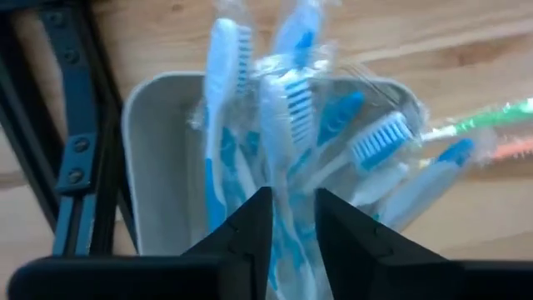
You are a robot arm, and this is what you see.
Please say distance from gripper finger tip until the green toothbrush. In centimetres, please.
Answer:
About 22.1 centimeters.
